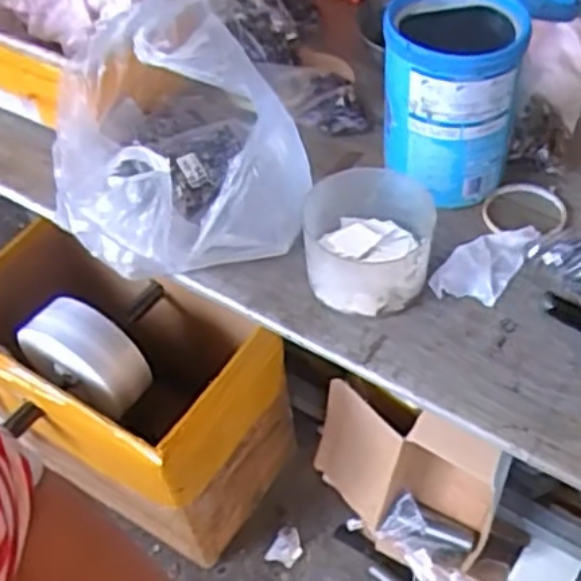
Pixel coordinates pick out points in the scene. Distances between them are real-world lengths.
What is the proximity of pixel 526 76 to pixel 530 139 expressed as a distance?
11.7 cm

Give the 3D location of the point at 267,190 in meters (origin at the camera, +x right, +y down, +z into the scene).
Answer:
(-0.019, -0.090, 0.731)

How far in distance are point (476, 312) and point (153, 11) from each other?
1.260 feet

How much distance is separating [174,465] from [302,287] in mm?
469

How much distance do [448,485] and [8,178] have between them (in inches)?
31.31

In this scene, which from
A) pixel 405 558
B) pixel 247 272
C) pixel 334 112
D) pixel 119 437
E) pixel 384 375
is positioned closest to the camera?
pixel 384 375

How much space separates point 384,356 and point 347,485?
2.236 feet

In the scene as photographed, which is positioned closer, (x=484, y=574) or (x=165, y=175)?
(x=165, y=175)

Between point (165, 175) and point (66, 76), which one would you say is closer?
point (165, 175)

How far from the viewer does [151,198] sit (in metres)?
0.691

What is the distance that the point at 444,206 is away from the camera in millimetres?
774

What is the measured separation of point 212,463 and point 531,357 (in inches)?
25.15

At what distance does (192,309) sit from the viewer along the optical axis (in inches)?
51.76

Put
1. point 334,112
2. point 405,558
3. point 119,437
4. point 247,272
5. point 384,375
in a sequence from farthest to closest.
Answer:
point 405,558, point 119,437, point 334,112, point 247,272, point 384,375

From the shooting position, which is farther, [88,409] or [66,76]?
[88,409]

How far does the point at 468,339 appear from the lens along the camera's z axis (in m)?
0.679

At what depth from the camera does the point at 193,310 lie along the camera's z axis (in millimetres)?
1318

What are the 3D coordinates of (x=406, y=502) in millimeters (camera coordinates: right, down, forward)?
(187, 340, 1264)

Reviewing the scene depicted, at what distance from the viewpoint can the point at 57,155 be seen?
2.532ft

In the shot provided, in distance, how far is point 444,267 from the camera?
2.363ft

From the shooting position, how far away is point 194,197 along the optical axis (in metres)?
0.785

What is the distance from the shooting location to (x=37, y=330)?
1.183 m

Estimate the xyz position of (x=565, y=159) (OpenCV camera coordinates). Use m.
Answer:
(0.287, -0.137, 0.804)
